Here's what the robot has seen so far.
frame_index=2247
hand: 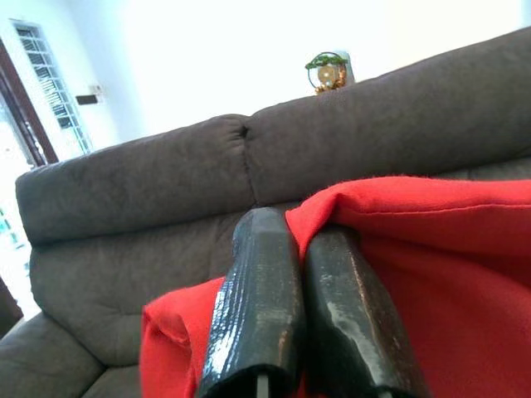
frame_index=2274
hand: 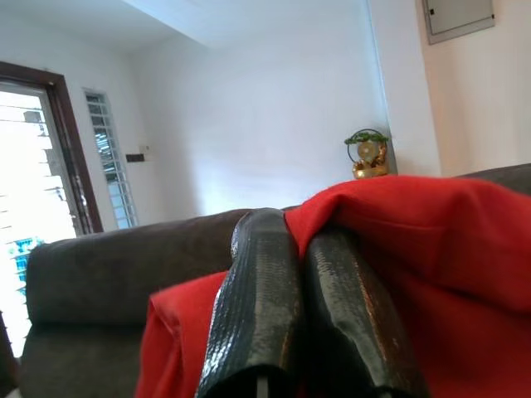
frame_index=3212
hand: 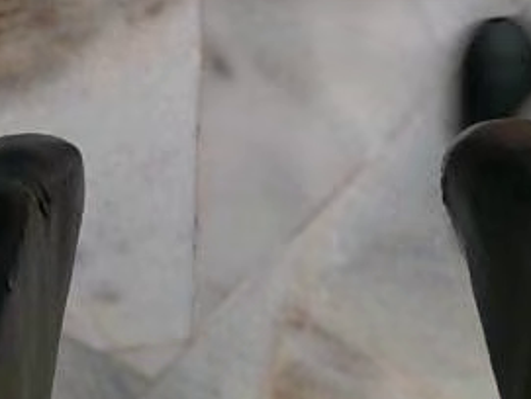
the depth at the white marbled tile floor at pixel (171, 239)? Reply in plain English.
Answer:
68.4 cm or so.
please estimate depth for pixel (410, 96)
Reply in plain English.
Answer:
63.8 cm from the camera.
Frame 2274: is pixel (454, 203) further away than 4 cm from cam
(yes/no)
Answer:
yes
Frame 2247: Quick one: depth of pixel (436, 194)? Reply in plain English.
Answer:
It's about 7.8 cm away.
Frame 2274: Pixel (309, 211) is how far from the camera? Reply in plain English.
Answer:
Roughly 7.6 cm.
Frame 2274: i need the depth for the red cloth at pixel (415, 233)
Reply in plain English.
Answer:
Around 7.5 cm.
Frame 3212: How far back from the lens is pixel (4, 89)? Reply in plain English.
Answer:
Looks like 66.1 cm.
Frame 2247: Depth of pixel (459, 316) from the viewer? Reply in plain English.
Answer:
Looks like 8.9 cm.
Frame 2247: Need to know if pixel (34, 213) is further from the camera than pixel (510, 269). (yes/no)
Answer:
yes
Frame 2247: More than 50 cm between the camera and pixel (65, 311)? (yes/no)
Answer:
yes
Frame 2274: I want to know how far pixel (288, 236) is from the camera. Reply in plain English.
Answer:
Approximately 7.2 cm.
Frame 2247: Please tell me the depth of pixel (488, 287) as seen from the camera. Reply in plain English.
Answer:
About 8.5 cm from the camera.
